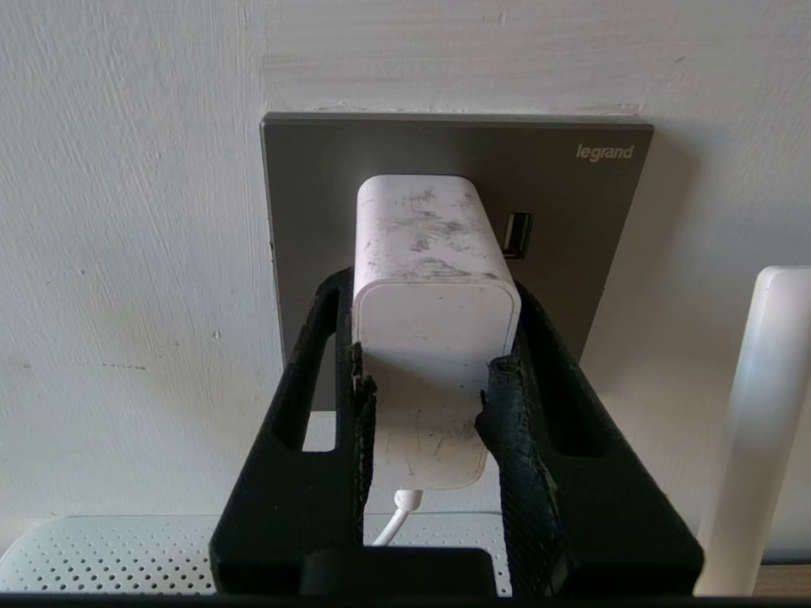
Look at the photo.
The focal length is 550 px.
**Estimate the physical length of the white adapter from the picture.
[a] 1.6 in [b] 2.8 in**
b

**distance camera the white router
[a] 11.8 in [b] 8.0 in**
b

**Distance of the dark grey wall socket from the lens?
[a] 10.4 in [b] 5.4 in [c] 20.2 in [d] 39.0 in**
b

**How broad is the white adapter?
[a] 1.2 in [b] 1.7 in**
a

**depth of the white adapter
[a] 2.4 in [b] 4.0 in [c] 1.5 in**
b

